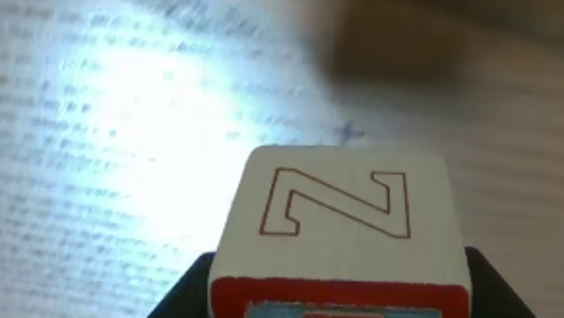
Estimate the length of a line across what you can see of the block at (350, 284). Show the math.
Real size ≈ 3.1 cm
Endpoints: (210, 284), (470, 284)
Size in the image = 470 - 210 = 260 px
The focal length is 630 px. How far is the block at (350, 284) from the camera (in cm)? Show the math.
Depth = focal length * real size / size in the image = 630 * 3.1 / 260 = 7.5 cm
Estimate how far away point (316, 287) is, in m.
0.074
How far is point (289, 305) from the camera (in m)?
0.075
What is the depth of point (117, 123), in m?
0.133
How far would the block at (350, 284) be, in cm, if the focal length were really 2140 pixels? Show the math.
Depth = focal length * real size / size in the image = 2140 * 3.1 / 260 = 25.5 cm
